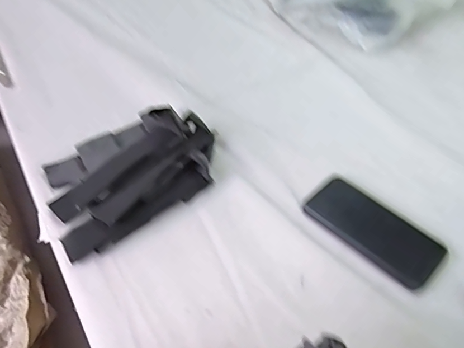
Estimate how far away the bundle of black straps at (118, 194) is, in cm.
51.5
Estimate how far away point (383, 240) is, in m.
0.475
